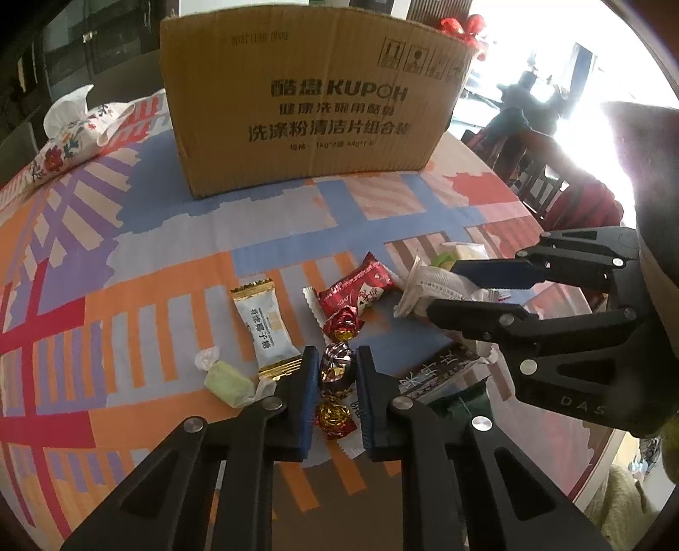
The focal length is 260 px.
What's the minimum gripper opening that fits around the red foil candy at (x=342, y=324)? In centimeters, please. About 1.8cm.
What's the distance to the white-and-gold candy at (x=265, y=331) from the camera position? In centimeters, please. About 13.3cm.
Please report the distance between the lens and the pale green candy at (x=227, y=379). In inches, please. About 4.7in.
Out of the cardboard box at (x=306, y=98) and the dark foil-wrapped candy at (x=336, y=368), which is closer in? The dark foil-wrapped candy.
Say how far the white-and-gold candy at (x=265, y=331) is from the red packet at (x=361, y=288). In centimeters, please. About 5.7cm.
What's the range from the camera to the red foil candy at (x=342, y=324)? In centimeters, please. About 12.9cm.
